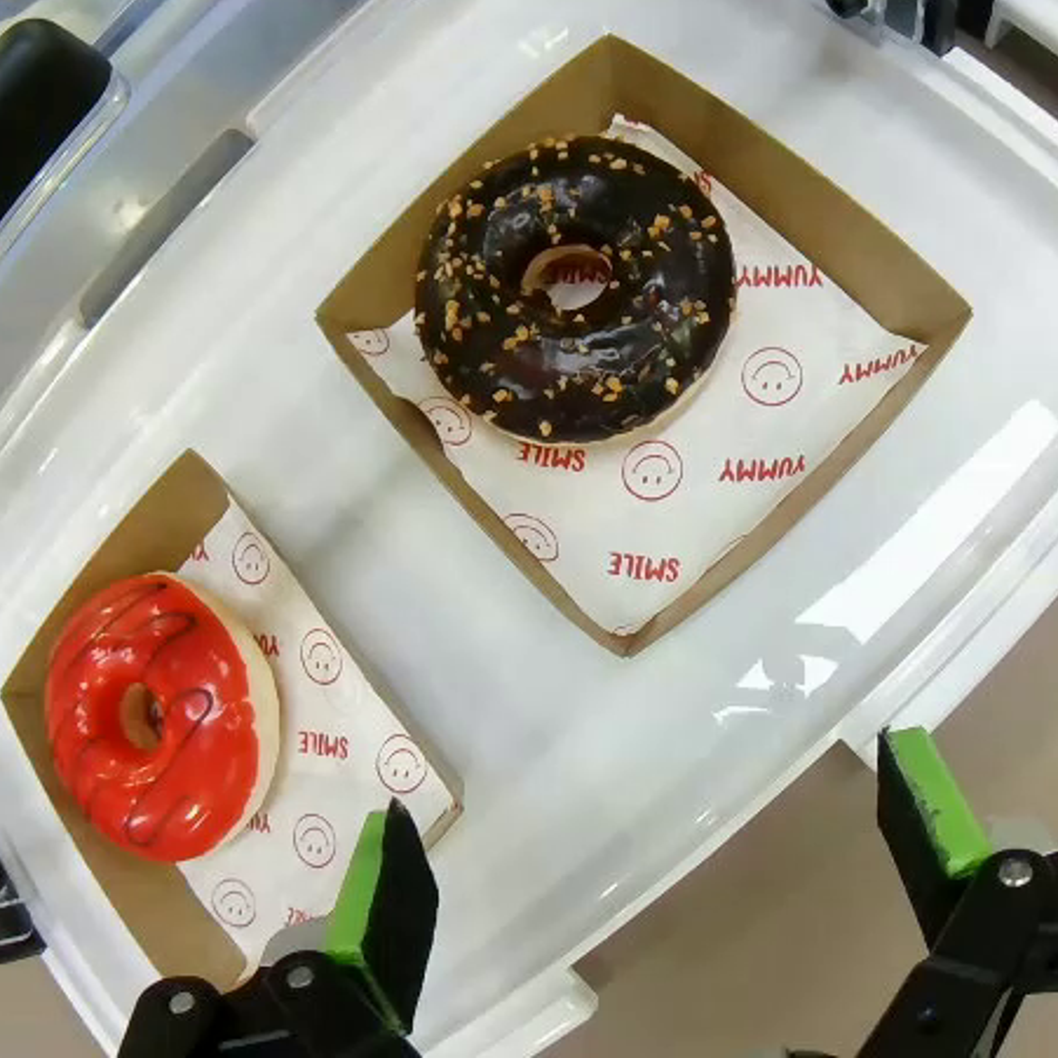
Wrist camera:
> What gripper opening do I need for the donut at pixel (557, 376)?
Approx. 89 millimeters
